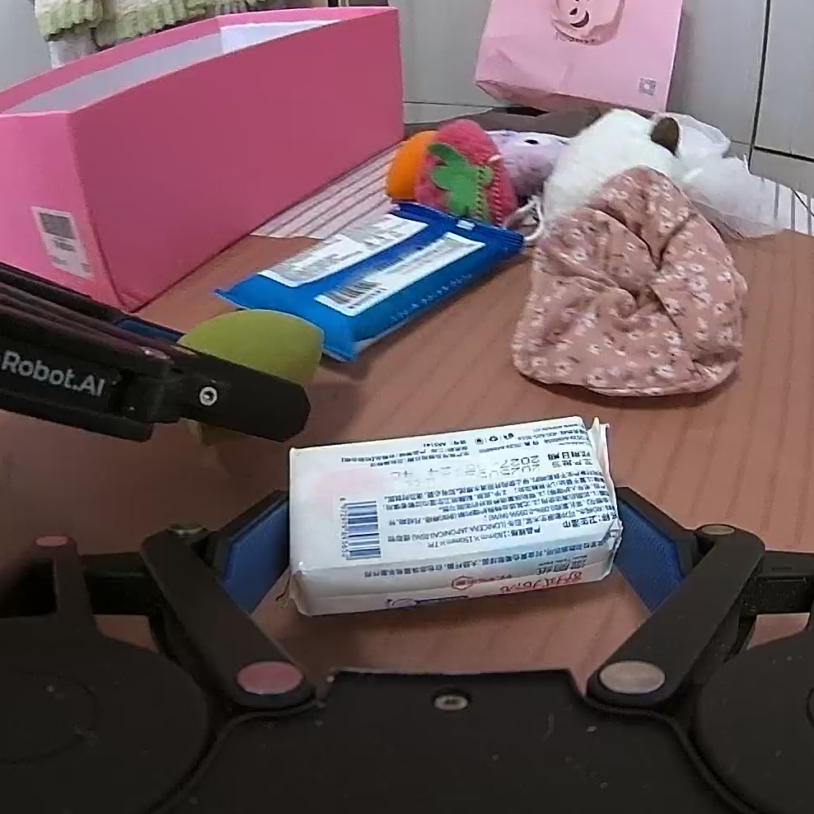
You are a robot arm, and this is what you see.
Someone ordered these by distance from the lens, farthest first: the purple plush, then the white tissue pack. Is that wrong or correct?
correct
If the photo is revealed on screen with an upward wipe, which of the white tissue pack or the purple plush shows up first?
the white tissue pack
